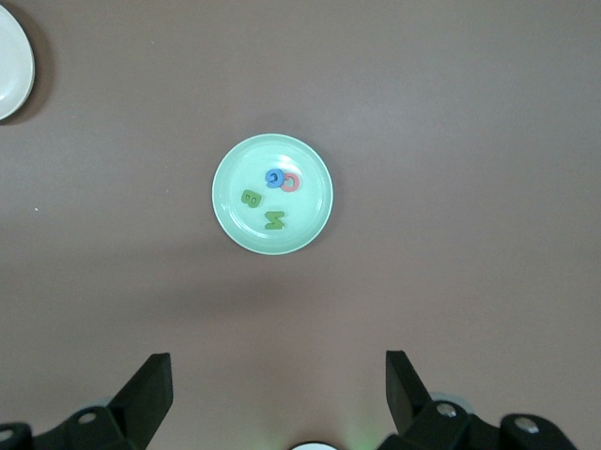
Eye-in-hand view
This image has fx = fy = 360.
Side to side, the width of the green plate is about 20 centimetres.
